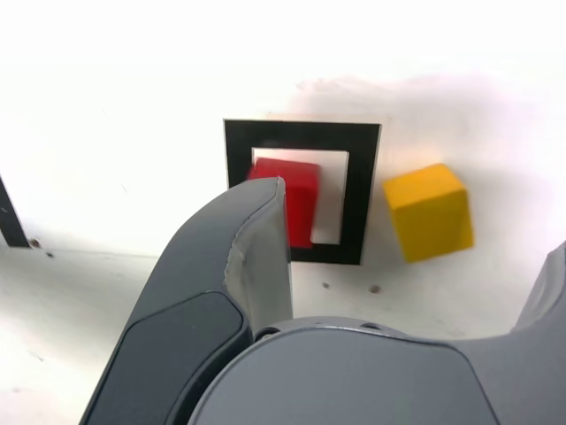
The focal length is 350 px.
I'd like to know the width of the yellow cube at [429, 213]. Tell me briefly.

Something like 4.2 centimetres.

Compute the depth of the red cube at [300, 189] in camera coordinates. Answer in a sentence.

Its depth is about 19.2 centimetres.

